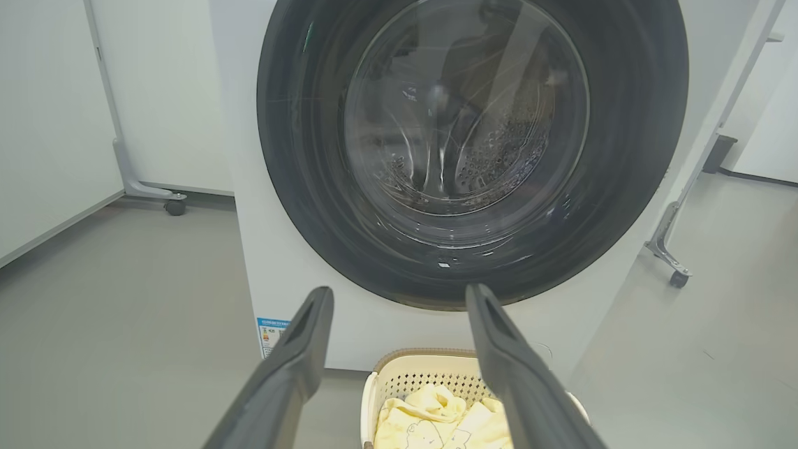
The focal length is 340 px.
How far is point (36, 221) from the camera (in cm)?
79.5
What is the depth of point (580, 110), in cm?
38.6
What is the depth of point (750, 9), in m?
0.33
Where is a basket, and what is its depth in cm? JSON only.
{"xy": [409, 368], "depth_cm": 53.1}
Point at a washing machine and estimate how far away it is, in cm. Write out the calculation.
Position in the image: (452, 118)
Edge pixels: (234, 184), (659, 184)
Apparent size = 659 - 234 = 425 px
Real size: about 50.6 cm
Depth = focal length * real size / apparent size = 340 * 50.6 / 425 = 40.5 cm
